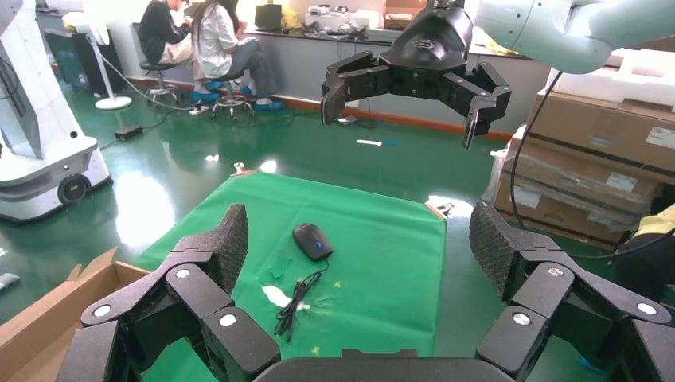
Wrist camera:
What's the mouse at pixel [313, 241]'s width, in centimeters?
Approximately 6.3 cm.
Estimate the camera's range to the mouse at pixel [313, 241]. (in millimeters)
723 mm, roughly.
